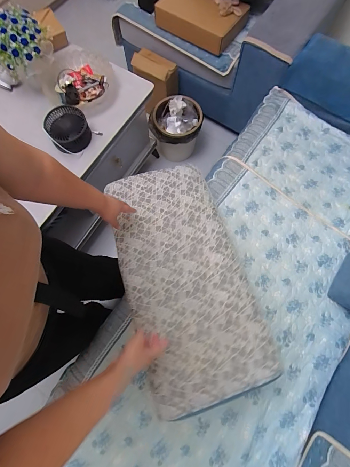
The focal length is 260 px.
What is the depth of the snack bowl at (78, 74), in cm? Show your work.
Edges: (43, 77), (114, 77)
Actual span ≈ 28.4 cm
Span in pixels = 114 − 43 = 71 px
Distance = focal length × actual span / span in pixels = 260 × 28.4 / 71 = 104.0 cm
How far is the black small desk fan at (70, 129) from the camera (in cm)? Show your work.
Edges: (67, 105), (67, 153)
Actual span ≈ 18.1 cm
Span in pixels = 153 − 105 = 48 px
Distance = focal length × actual span / span in pixels = 260 × 18.1 / 48 = 98.0 cm
